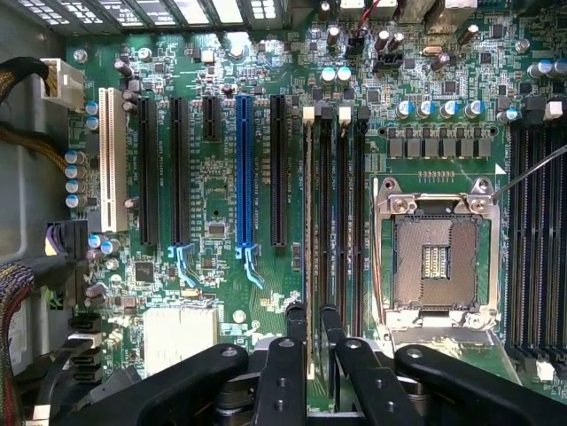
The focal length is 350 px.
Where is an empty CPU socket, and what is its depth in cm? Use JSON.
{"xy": [439, 265], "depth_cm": 21.1}
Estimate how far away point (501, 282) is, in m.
0.211
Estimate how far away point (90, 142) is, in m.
0.216
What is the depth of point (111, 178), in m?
0.206
